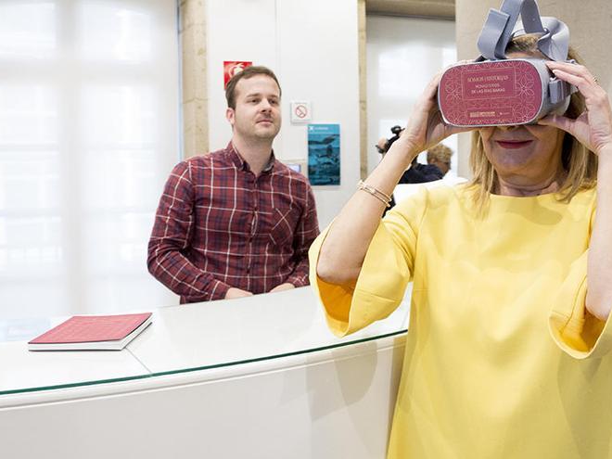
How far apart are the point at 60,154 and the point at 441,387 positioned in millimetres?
4156

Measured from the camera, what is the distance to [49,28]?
465 centimetres

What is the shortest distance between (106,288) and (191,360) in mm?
3849

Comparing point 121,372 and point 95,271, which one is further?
point 95,271

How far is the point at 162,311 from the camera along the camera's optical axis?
1.76m

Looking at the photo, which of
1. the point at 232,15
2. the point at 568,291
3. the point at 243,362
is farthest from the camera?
the point at 232,15

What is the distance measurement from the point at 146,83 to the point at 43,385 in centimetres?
403

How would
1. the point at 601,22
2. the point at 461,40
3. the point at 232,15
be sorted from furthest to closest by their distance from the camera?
the point at 232,15, the point at 461,40, the point at 601,22

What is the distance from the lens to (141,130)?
490cm

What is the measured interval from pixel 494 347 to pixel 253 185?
164 cm

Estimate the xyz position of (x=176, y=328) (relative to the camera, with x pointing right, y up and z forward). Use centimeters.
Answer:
(-29, -23, 154)

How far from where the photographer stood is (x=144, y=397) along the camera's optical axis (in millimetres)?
1170

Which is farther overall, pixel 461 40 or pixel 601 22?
pixel 461 40

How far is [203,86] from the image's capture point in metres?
4.53

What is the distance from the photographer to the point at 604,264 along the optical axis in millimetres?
1003

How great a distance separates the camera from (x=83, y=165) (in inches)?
189

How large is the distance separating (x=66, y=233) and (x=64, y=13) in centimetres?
152

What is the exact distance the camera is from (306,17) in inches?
188

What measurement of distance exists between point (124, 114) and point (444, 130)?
158 inches

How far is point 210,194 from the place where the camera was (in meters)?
2.56

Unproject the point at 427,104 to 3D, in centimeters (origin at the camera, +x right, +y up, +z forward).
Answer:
(22, 22, 120)

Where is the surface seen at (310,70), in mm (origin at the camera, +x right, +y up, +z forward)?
(30, 1143, 4814)

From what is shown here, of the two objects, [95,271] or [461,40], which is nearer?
[461,40]
